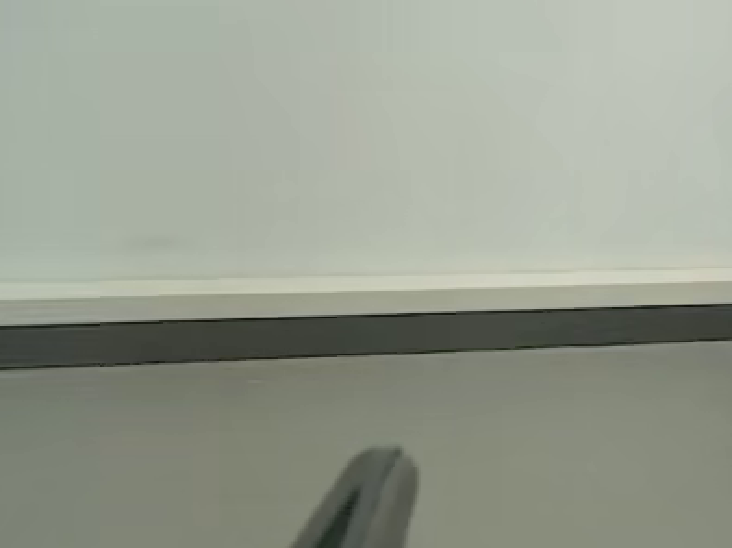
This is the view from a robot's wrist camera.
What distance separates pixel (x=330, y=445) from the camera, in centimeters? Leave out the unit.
60.9
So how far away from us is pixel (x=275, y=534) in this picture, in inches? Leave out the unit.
21.9
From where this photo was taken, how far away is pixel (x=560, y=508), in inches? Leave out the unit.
22.2
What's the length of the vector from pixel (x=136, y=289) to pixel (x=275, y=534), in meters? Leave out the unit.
0.182
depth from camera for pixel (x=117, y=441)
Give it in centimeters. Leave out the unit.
61.3
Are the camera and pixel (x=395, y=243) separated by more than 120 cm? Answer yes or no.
No
